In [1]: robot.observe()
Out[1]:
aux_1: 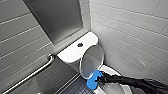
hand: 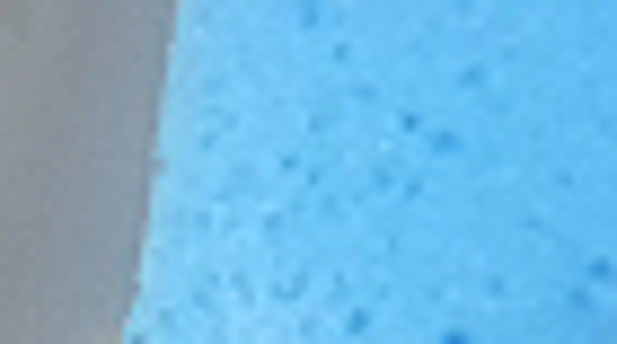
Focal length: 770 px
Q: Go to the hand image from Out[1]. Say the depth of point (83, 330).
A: about 0.199 m
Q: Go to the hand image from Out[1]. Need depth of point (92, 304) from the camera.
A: about 0.200 m
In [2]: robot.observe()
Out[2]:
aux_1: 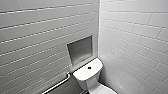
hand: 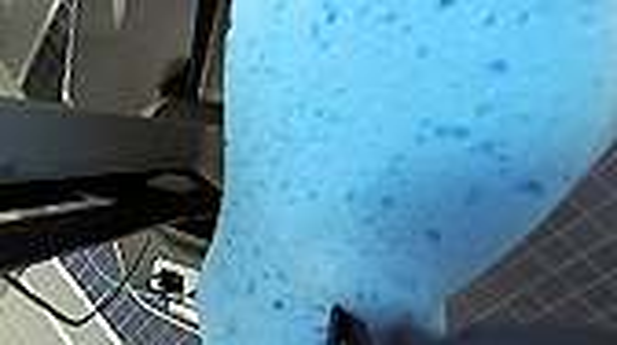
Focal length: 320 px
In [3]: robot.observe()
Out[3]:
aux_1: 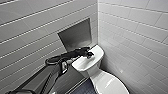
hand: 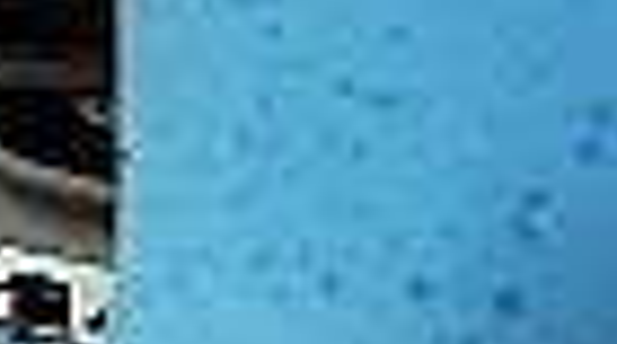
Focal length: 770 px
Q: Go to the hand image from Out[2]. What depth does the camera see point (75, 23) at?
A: about 0.466 m
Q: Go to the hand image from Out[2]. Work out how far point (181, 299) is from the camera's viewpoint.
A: about 0.429 m
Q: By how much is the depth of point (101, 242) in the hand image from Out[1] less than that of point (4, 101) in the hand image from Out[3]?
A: 0.206 m
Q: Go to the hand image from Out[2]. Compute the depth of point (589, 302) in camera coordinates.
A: about 0.520 m
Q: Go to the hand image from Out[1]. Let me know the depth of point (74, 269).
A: about 0.196 m
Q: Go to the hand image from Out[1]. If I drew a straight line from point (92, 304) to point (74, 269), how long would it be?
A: about 0.011 m
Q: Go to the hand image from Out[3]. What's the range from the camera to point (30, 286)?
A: about 0.418 m
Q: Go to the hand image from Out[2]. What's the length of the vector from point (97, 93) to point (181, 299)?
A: about 0.317 m
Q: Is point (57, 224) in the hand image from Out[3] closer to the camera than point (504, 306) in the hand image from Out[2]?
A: yep
